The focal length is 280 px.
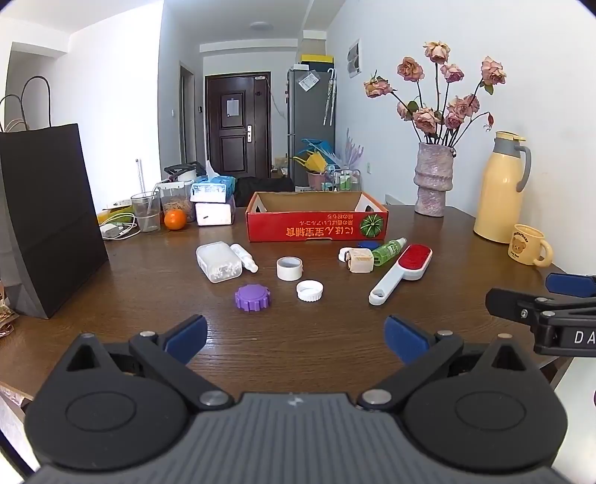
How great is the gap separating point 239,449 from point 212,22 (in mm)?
4315

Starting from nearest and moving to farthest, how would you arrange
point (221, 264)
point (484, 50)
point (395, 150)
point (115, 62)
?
1. point (221, 264)
2. point (484, 50)
3. point (395, 150)
4. point (115, 62)

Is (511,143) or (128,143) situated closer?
(511,143)

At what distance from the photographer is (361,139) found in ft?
7.328

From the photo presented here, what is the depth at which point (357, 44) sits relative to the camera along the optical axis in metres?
1.920

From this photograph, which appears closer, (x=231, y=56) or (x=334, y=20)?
(x=334, y=20)

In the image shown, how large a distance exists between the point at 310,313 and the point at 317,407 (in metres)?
0.339

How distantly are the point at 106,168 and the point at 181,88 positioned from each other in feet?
5.278

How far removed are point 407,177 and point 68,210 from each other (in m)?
1.595

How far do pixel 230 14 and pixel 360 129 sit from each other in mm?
2446

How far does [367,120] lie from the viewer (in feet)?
6.734

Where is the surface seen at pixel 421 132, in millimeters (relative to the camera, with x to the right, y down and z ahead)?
(667, -621, 1299)

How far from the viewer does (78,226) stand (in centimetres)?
43.4

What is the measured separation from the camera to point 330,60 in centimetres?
281.2

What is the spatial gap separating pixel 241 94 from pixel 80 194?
4.592m

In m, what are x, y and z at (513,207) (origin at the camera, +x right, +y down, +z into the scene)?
(0.585, -0.110, 0.579)

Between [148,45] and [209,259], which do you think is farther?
[148,45]

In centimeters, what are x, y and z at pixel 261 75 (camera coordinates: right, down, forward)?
(-60.7, -297.9, 412.1)

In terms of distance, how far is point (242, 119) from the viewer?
14.440ft

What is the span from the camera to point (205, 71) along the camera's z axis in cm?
395.2

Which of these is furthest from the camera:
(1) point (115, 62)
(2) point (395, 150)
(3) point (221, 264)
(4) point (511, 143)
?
(1) point (115, 62)

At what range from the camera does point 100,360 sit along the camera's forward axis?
0.206 feet

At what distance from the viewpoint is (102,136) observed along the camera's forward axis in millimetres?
2325
